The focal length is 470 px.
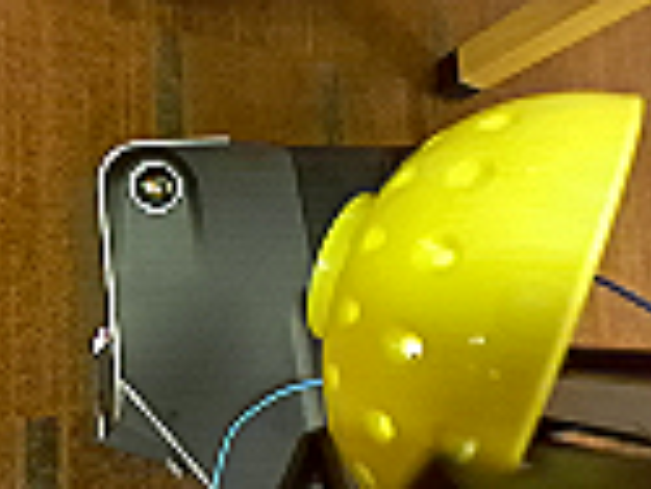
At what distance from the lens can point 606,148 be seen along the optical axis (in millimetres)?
90

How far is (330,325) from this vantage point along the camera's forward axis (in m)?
0.122

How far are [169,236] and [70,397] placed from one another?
0.367m

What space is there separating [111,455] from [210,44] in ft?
2.318

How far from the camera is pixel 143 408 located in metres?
0.451

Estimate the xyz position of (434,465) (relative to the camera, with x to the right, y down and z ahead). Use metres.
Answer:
(0.020, 0.041, 0.090)

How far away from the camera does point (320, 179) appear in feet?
1.939

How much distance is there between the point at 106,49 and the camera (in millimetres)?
735

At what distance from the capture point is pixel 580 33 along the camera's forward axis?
0.931 m

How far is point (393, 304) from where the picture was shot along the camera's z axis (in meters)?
0.101

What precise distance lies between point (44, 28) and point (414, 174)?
2.619ft

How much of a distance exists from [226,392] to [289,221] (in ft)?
0.656

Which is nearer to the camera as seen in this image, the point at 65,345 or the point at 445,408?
the point at 445,408

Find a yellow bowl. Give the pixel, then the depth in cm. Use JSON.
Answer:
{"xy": [476, 283], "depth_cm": 9.0}

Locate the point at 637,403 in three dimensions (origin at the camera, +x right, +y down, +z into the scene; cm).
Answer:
(13.9, 7.1, 22.4)

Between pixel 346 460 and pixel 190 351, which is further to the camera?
pixel 190 351

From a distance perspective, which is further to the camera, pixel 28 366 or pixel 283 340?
pixel 28 366

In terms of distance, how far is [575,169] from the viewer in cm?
9.0
